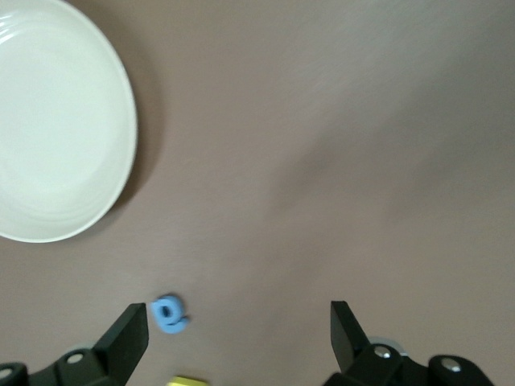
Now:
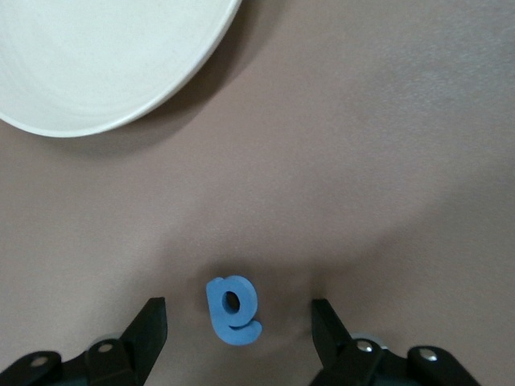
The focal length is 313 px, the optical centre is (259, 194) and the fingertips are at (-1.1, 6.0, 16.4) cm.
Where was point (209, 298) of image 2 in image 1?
[153, 311]
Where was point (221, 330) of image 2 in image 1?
[163, 327]
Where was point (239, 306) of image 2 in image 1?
[172, 312]
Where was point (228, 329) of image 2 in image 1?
[167, 325]
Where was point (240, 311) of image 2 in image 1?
[172, 315]
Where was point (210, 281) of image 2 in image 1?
[152, 302]
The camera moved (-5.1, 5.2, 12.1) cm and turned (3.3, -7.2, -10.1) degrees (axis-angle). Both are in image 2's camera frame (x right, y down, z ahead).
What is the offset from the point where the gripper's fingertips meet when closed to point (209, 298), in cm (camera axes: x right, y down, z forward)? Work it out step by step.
Match in image 1: (153, 311)
Lens distortion: small
Corrected for the turn = (153, 311) rotated by (-3.3, 7.2, 10.1) degrees = (173, 310)
Shift in x = 173 − 209 = -36 px
Pixels from centre = 173 − 259 = -86 px
Depth = (focal length × move right − pixels from centre × move ahead) / shift = (313 × (-5.1) − (-86) × 12.1) / (-36) = (-1596.3 − (-1040.6)) / (-36) = -555.7 / (-36) = 15.4 cm
Right of the camera = (x − centre x) × depth / focal length = (209 − 259) × 15.4 / 313 = -2.5 cm
Down from the camera = (y − centre y) × depth / focal length = (298 − 194) × 15.4 / 313 = 5.1 cm
From the fingertips = (right, down, depth) − fingertips = (-2.5, 5.1, 15.4) − (-1.1, 6.0, 16.4) = (-1.4, -0.9, -1.0) cm
Between the fingers? yes
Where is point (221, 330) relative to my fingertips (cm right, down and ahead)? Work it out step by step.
Match in image 1: (163, 327)
Lens distortion: small
Corrected for the turn = (163, 327) rotated by (-3.3, 7.2, 10.1) degrees = (180, 328)
Shift in x = 180 − 221 = -41 px
Pixels from centre = 180 − 259 = -79 px
Depth = (focal length × move right − pixels from centre × move ahead) / shift = (313 × (-5.1) − (-79) × 12.1) / (-41) = (-1596.3 − (-955.9)) / (-41) = -640.4 / (-41) = 15.6 cm
Right of the camera = (x − centre x) × depth / focal length = (221 − 259) × 15.6 / 313 = -1.9 cm
Down from the camera = (y − centre y) × depth / focal length = (330 − 194) × 15.6 / 313 = 6.8 cm
From the fingertips = (right, down, depth) − fingertips = (-1.9, 6.8, 15.6) − (-1.1, 6.0, 16.4) = (-0.8, 0.8, -0.8) cm
Between the fingers? yes
